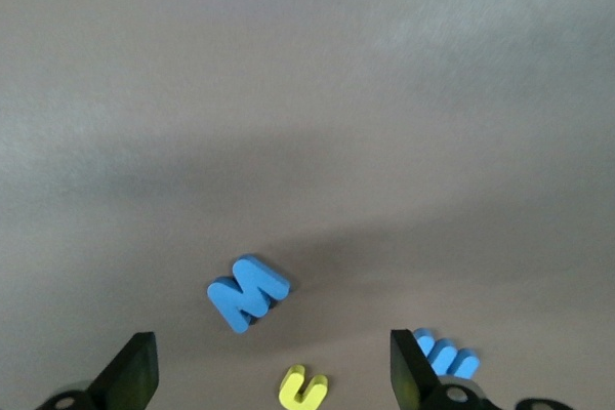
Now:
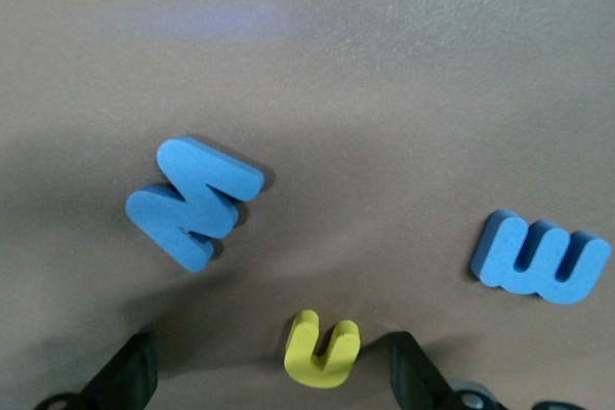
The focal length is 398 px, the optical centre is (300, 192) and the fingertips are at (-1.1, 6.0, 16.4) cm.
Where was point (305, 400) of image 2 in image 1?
out of view
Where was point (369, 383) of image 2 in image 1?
out of view
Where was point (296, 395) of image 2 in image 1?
out of view
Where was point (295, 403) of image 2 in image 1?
out of view
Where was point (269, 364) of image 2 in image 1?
[268, 393]
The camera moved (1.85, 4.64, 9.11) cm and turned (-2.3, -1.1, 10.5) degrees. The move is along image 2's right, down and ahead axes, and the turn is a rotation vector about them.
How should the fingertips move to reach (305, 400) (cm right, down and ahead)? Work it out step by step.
In image 1: out of view, so can't triangulate
Depth by eye ≈ 14.8 cm
Right of the camera = (x − centre x) × depth / focal length = (305 − 300) × 14.8 / 398 = 0.2 cm
Down from the camera = (y − centre y) × depth / focal length = (400 − 192) × 14.8 / 398 = 7.7 cm
From the fingertips = (right, down, depth) − fingertips = (0.2, 7.7, 14.8) − (-1.1, 6.0, 16.4) = (1.3, 1.7, -1.6) cm
Between the fingers? maybe
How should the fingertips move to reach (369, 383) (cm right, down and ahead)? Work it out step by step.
In image 1: out of view, so can't triangulate
Depth by eye ≈ 14.5 cm
Right of the camera = (x − centre x) × depth / focal length = (369 − 300) × 14.5 / 398 = 2.5 cm
Down from the camera = (y − centre y) × depth / focal length = (383 − 192) × 14.5 / 398 = 7.0 cm
From the fingertips = (right, down, depth) − fingertips = (2.5, 7.0, 14.5) − (-1.1, 6.0, 16.4) = (3.6, 1.0, -1.9) cm
Between the fingers? maybe
